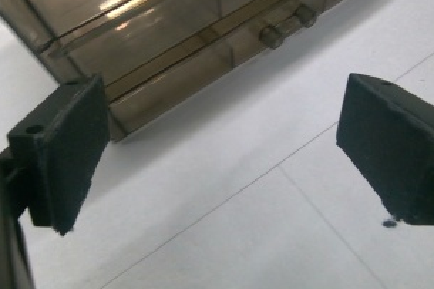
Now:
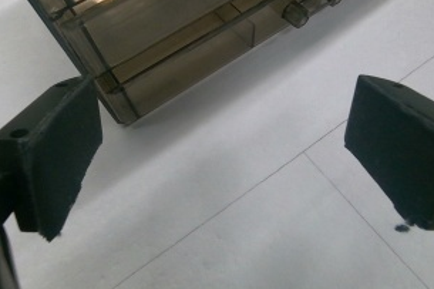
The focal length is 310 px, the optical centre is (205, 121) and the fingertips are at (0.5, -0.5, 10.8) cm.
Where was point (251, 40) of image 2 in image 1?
[230, 62]
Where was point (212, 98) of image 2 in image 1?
[195, 116]
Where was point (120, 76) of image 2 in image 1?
[109, 94]
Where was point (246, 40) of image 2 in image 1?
[227, 61]
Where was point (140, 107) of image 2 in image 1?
[127, 125]
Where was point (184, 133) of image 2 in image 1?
[168, 148]
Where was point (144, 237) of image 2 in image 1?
[127, 244]
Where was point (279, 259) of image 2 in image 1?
[251, 266]
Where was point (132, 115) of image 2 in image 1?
[120, 132]
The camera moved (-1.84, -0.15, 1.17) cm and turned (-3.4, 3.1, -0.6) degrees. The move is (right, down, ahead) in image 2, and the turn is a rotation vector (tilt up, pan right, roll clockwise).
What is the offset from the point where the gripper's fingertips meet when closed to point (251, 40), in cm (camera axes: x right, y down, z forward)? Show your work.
In image 1: (230, 62)
Lens distortion: small
Without the rotation = (230, 62) rotated by (3.4, -3.1, 0.6) degrees = (214, 43)
Shift in x = 214 - 251 = -37 px
Pixels from centre = 214 - 205 = 9 px
Depth = (focal length * move right - pixels from centre * move ahead) / shift = (310 * (-1.84) - 9 * 1.17) / (-37) = (-570.4 - 10.53) / (-37) = -580.93 / (-37) = 15.7 cm
Right of the camera = (x - centre x) * depth / focal length = (251 - 205) * 15.7 / 310 = 2.3 cm
Down from the camera = (y - centre y) * depth / focal length = (40 - 121) * 15.7 / 310 = -4.1 cm
From the fingertips = (right, down, depth) - fingertips = (2.3, -4.1, 15.7) - (0.5, -0.5, 10.8) = (1.8, -3.6, 4.9) cm
Would the fingertips close on that exact spot? no
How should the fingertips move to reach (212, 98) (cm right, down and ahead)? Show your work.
In image 1: (195, 116)
Lens distortion: small
Without the rotation = (195, 116) rotated by (3.4, -3.1, 0.6) degrees = (178, 97)
Shift in x = 178 - 212 = -34 px
Pixels from centre = 178 - 205 = -27 px
Depth = (focal length * move right - pixels from centre * move ahead) / shift = (310 * (-1.84) - (-27) * 1.17) / (-34) = (-570.4 - (-31.59)) / (-34) = -538.81 / (-34) = 15.8 cm
Right of the camera = (x - centre x) * depth / focal length = (212 - 205) * 15.8 / 310 = 0.4 cm
Down from the camera = (y - centre y) * depth / focal length = (98 - 121) * 15.8 / 310 = -1.2 cm
From the fingertips = (right, down, depth) - fingertips = (0.4, -1.2, 15.8) - (0.5, -0.5, 10.8) = (-0.1, -0.7, 5.0) cm
Would the fingertips close on that exact spot? no
